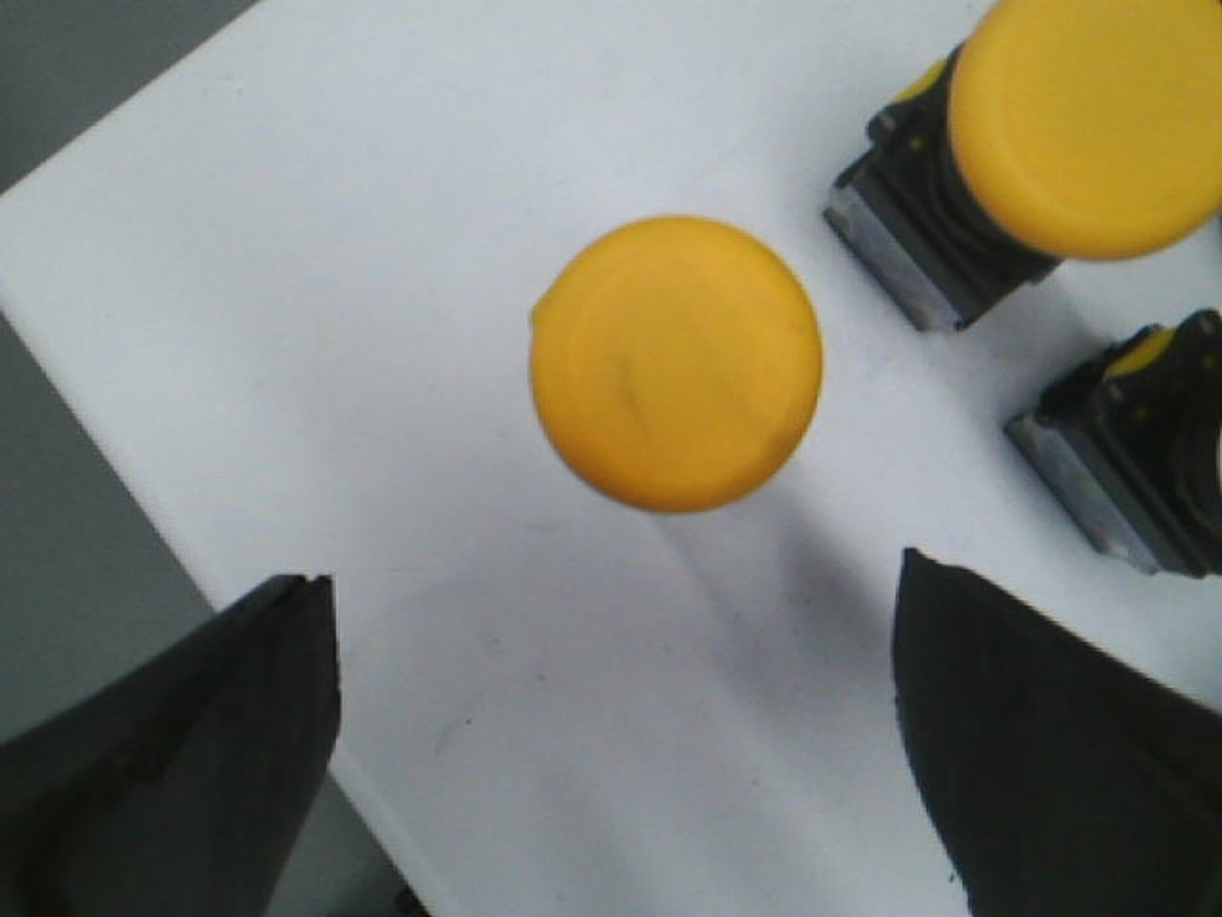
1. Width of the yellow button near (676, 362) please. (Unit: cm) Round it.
about 4 centimeters
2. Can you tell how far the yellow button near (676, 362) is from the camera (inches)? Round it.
about 5 inches
